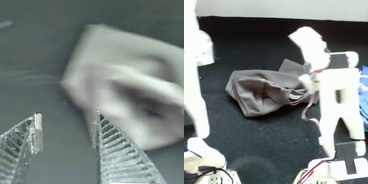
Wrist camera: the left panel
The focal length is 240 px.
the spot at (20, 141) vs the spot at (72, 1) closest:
The spot at (20, 141).
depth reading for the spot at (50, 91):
0.291m.
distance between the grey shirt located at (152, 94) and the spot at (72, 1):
0.145m.
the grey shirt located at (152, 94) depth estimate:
0.280m.
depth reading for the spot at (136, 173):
0.092m.
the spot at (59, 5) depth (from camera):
0.291m.
